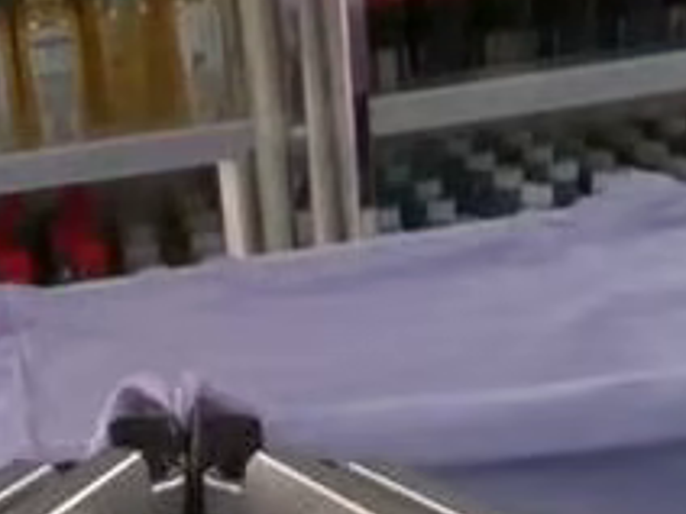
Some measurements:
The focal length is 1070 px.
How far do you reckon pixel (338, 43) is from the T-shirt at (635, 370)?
Looks like 57.2 cm.
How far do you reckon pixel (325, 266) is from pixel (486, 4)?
Looks like 67.6 cm.
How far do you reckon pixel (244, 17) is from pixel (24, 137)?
Looks like 24.5 cm.
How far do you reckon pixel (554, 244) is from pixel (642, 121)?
Looks like 98.3 cm.
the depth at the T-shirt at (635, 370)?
43.1 cm.
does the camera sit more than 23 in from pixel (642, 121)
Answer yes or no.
Yes
